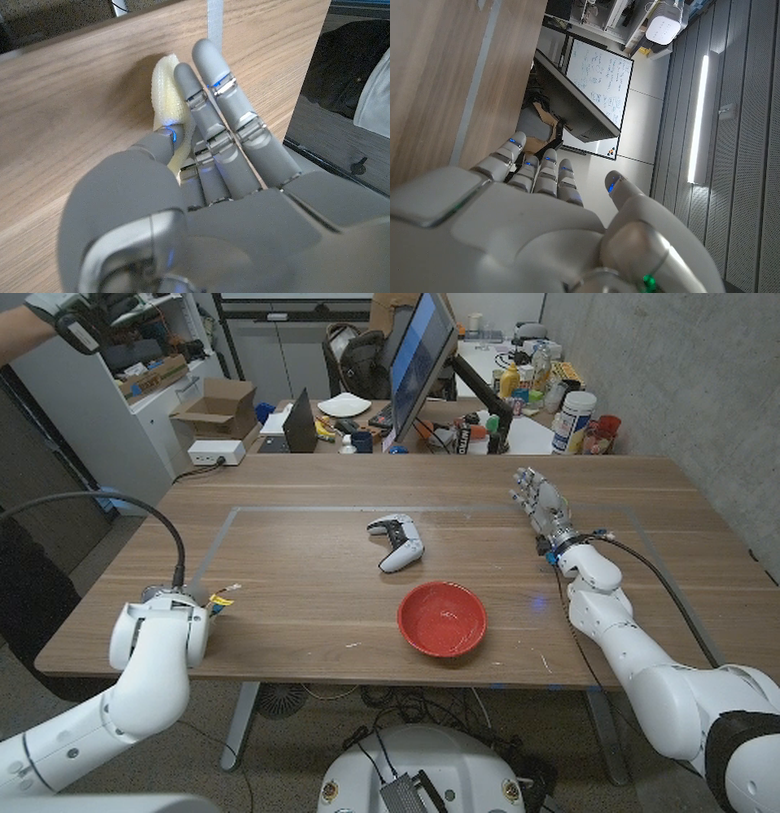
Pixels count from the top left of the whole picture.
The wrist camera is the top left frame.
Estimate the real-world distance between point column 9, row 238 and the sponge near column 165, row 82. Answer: Approx. 196 mm.
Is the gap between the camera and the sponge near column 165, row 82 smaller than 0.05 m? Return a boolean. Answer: False
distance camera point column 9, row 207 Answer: Approx. 138 mm.
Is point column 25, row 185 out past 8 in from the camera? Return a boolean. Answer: False
